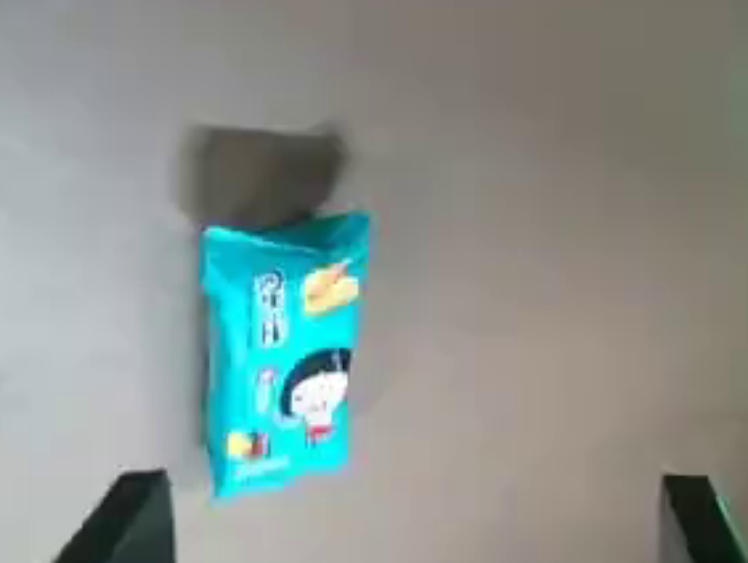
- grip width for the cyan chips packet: 4.6 cm
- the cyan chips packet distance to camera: 32.3 cm
